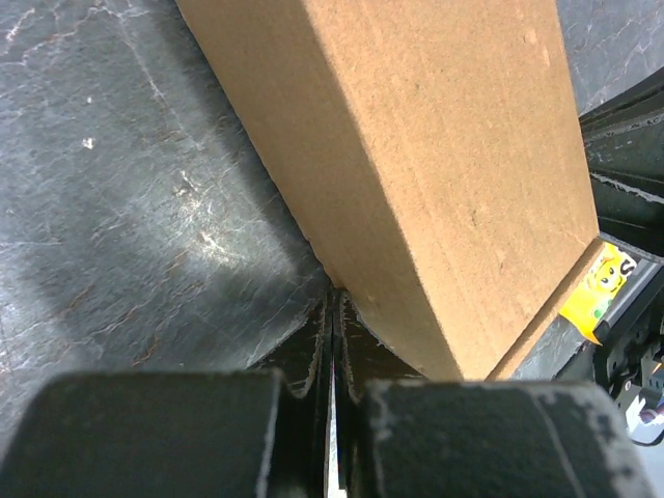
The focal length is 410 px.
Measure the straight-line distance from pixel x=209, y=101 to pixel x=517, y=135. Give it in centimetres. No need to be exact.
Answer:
It comes to 9cm.
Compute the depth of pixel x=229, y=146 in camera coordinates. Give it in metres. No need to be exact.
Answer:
Depth: 0.13m.
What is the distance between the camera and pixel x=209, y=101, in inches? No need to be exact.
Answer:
Roughly 5in from the viewpoint.
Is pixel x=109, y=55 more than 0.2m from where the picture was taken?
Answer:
no
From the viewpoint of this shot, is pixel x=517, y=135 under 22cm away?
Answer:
yes
